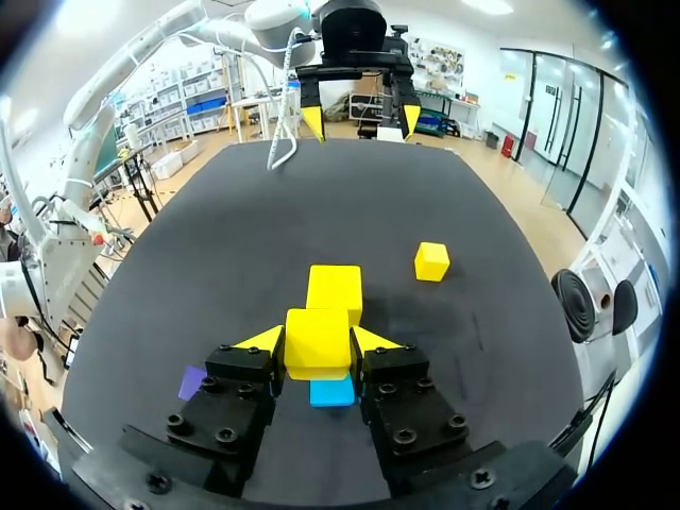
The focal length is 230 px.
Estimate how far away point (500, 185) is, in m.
2.05
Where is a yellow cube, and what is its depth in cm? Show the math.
Position in the image: (334, 289)
Opposite edges: (307, 294), (361, 295)
Apparent size = sqrt((361 - 307)^2 + (295 - 294)^2) = 54 px
Real size: about 3.0 cm
Depth = focal length * real size / apparent size = 230 * 3.0 / 54 = 12.8 cm
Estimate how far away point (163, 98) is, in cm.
304.2
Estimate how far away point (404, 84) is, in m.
0.19
